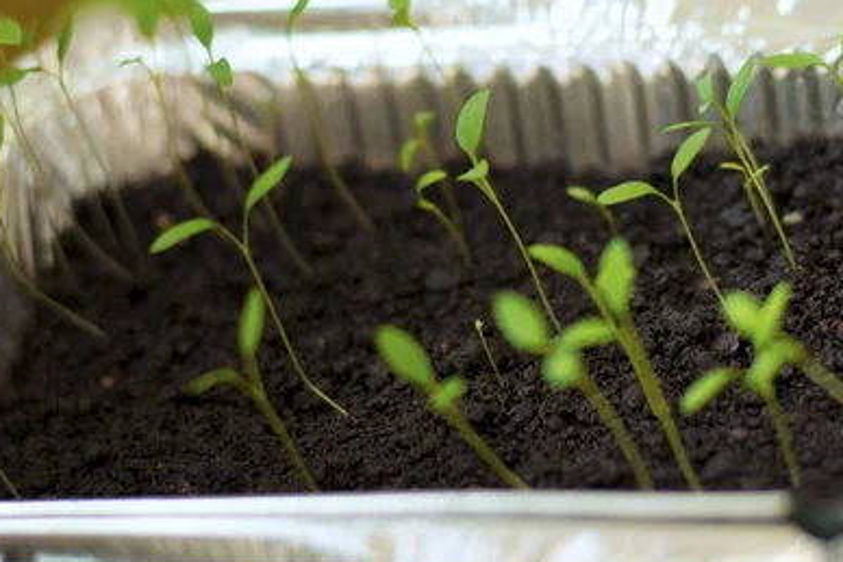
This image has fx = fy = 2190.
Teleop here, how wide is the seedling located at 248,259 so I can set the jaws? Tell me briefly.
2.4 cm wide.
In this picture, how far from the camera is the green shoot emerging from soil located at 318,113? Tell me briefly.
Looks like 38.0 cm.
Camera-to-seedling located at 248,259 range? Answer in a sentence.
It's about 33.3 cm away.
